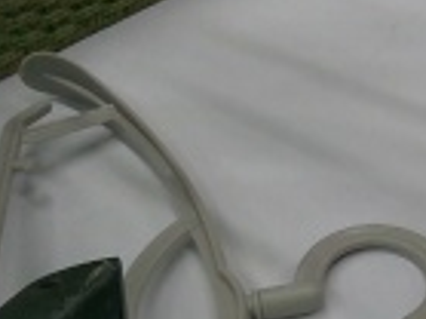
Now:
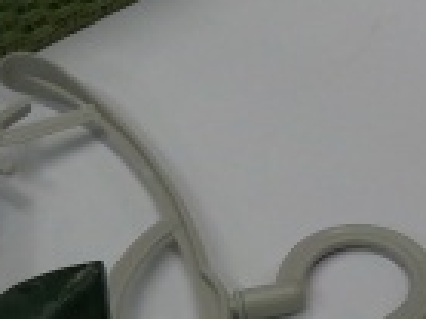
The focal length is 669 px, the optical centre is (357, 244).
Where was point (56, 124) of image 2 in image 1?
[76, 123]
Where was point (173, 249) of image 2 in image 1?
[190, 248]
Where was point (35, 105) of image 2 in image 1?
[56, 105]
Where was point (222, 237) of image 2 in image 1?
[240, 237]
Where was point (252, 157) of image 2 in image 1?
[271, 157]
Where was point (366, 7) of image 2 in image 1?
[385, 8]
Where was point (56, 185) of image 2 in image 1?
[76, 184]
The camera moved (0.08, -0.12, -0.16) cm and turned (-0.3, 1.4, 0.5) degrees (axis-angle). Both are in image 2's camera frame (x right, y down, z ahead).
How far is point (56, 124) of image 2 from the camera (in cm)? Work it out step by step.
Match in image 1: (76, 123)
Lens distortion: small
Without the rotation = (76, 123) rotated by (0.3, -1.4, -0.5) degrees = (55, 121)
Shift in y = 121 - 124 = -3 px, too small to triangulate
Depth by eye ≈ 34.6 cm
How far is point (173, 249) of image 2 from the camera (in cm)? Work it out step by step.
Match in image 1: (190, 248)
Lens distortion: small
Without the rotation = (190, 248) rotated by (0.3, -1.4, -0.5) degrees = (173, 246)
Shift in y = 246 - 249 = -3 px, too small to triangulate
Depth by eye ≈ 29.0 cm
